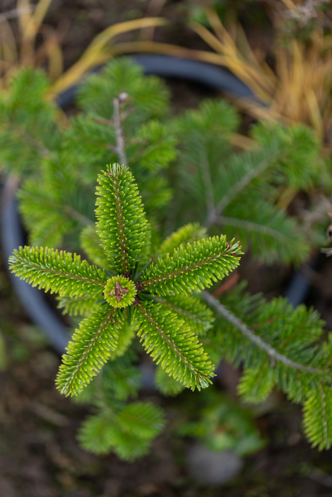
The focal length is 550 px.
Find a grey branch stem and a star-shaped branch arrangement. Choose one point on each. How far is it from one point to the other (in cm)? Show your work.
Grey branch stem: pixel (254, 337), depth ~ 39.4 cm
Star-shaped branch arrangement: pixel (131, 289), depth ~ 32.8 cm
Difference in the image plane ~ 9.3 cm
Depth difference = 39.4 - 32.8 = 6.6 cm
Total distance = sqrt(difference in the image plane**2 + depth difference**2) = sqrt(9.3**2 + 6.6**2) = 11.4 cm
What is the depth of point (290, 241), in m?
0.470
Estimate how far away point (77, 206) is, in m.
0.461
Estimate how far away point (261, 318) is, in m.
0.398
